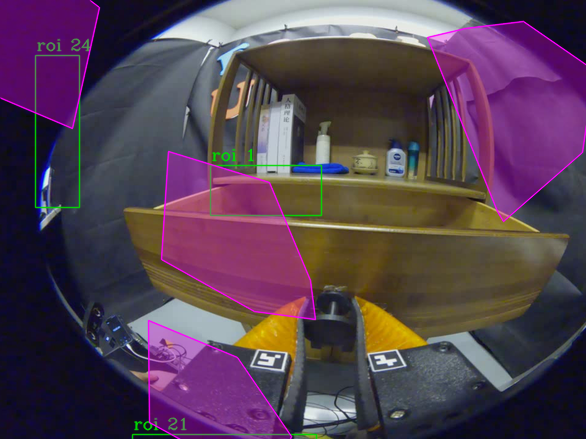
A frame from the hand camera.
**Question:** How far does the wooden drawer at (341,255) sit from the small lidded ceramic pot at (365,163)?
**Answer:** 0.477 m

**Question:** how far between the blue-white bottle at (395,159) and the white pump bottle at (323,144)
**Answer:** 0.237 m

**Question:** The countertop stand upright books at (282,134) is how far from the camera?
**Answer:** 0.493 m

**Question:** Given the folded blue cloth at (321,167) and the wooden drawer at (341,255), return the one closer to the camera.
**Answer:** the wooden drawer

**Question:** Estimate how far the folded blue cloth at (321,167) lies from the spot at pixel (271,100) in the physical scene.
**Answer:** 0.377 m

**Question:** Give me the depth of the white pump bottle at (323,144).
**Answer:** 0.575 m

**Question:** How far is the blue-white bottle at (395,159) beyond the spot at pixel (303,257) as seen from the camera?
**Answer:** 0.377 m

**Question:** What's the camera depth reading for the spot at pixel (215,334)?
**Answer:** 0.528 m

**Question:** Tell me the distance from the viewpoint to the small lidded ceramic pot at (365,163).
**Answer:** 0.525 m

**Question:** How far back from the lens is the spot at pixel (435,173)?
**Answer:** 0.462 m

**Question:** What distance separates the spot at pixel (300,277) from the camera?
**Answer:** 0.155 m

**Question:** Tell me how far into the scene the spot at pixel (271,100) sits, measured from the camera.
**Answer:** 0.579 m

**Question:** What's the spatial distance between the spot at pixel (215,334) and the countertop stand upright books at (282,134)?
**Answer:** 0.760 m

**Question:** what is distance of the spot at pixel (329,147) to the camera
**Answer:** 0.616 m

